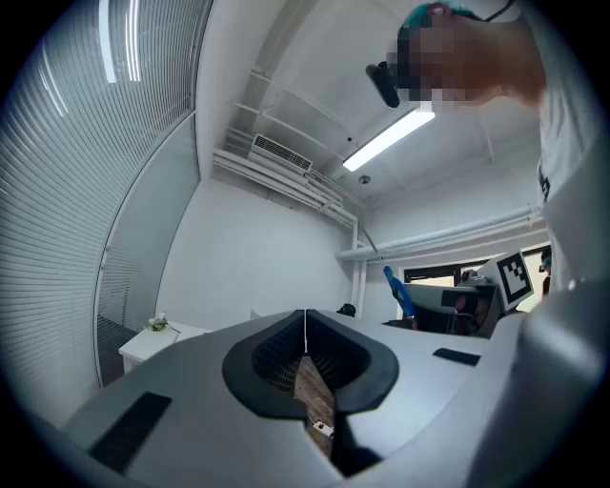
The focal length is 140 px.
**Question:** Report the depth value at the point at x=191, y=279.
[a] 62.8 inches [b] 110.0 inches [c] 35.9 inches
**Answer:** [a] 62.8 inches

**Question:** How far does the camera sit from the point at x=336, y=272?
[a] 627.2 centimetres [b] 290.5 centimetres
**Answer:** [b] 290.5 centimetres

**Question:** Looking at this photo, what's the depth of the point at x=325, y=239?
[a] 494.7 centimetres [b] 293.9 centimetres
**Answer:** [b] 293.9 centimetres

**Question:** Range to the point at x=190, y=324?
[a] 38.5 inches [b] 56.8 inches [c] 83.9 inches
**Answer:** [b] 56.8 inches

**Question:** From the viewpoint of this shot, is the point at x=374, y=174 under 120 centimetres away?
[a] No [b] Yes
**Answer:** [a] No

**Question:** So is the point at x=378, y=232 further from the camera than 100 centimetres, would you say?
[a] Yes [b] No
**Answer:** [a] Yes

